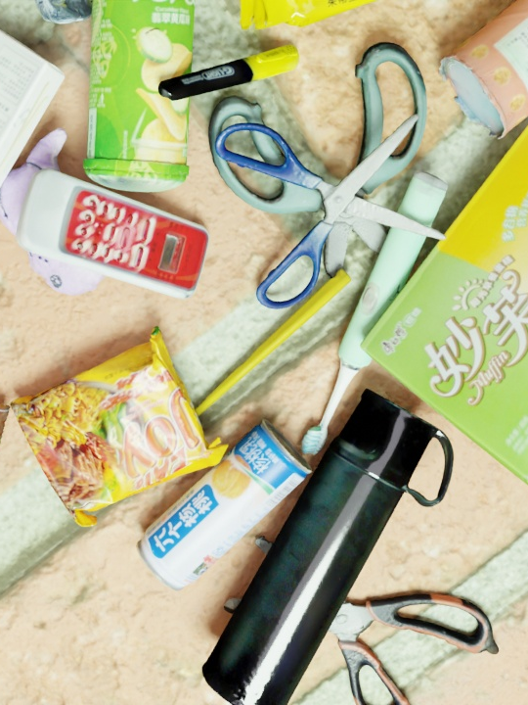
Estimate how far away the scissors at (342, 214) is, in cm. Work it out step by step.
Edge pixels: (257, 288), (442, 234)
True size parallel to the image plane ≈ 13.4 cm
Size in the image = sqrt((442 - 257)^2 + (288 - 234)^2) = 193 px
Focal length ≈ 900 px
Depth = focal length * true size / size in the image = 900 * 13.4 / 193 = 62.5 cm
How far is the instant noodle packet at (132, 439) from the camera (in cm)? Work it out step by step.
Edge pixels: (41, 469), (187, 393)
True size parallel to the image plane ≈ 11.8 cm
Size in the image = sqrt((187 - 41)^2 + (469 - 393)^2) = 165 px
Depth = focal length * true size / size in the image = 900 * 11.8 / 165 = 64.4 cm
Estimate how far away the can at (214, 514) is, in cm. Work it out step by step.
Edge pixels: (152, 572), (290, 445)
True size parallel to the image plane ≈ 13.9 cm
Size in the image = sqrt((290 - 152)^2 + (572 - 445)^2) = 188 px
Depth = focal length * true size / size in the image = 900 * 13.9 / 188 = 66.5 cm
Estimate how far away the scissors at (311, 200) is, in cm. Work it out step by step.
Edge pixels: (397, 45), (257, 209)
True size parallel to the image plane ≈ 15.3 cm
Size in the image = sqrt((397 - 257)^2 + (209 - 45)^2) = 216 px
Depth = focal length * true size / size in the image = 900 * 15.3 / 216 = 63.8 cm
